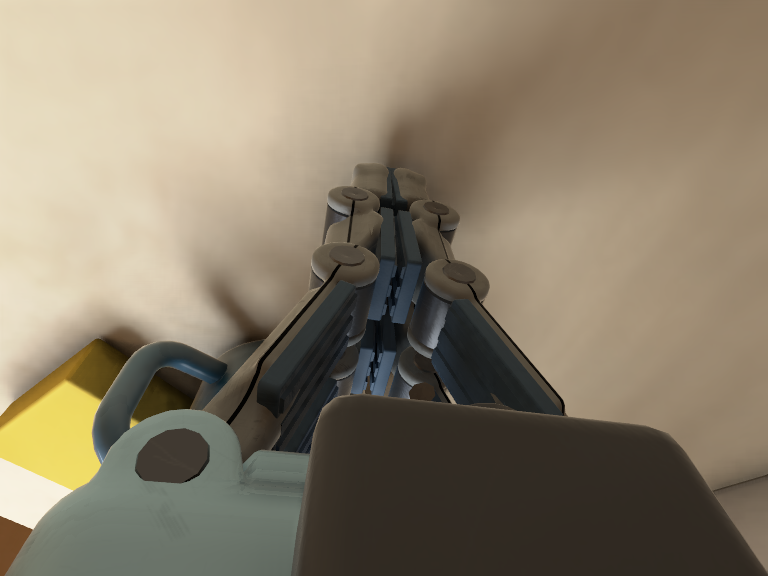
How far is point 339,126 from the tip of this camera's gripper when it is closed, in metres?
0.047

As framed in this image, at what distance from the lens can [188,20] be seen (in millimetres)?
136

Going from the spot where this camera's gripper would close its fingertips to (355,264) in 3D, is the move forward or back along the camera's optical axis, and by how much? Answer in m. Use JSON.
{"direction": "back", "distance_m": 0.057}

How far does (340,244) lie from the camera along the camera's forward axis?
98 mm

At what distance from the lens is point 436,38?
0.459ft

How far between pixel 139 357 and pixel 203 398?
37 mm

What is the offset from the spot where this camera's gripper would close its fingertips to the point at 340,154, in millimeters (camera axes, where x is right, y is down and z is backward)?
(-14, -37, -12)

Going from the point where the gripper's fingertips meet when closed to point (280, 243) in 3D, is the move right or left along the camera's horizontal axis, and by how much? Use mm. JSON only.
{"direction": "left", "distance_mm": 42}

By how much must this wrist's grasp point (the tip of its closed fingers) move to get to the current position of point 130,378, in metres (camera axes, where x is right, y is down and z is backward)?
(-0.089, 0.045, -0.007)

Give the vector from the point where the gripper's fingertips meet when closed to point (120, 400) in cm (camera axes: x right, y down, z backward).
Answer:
(-8.8, 5.1, 0.1)

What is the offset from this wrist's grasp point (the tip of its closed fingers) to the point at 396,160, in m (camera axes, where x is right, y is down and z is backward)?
(0.007, -0.035, -0.014)

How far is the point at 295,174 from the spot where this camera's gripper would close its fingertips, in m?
0.047

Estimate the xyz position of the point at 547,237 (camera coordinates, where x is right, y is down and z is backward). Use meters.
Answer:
(0.069, -0.021, -0.184)

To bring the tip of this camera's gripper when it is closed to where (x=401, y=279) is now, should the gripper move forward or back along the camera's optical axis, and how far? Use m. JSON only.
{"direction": "back", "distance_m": 0.045}

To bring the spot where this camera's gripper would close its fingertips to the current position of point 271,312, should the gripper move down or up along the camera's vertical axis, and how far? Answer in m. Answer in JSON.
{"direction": "down", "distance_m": 0.024}

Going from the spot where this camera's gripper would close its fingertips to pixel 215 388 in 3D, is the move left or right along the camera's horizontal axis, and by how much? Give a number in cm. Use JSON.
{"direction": "left", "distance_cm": 7.2}

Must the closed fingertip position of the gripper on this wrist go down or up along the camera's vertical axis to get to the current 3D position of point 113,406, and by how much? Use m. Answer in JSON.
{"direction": "down", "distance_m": 0.053}

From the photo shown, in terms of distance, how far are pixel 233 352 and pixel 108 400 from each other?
6.4 cm

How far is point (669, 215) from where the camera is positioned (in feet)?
0.587
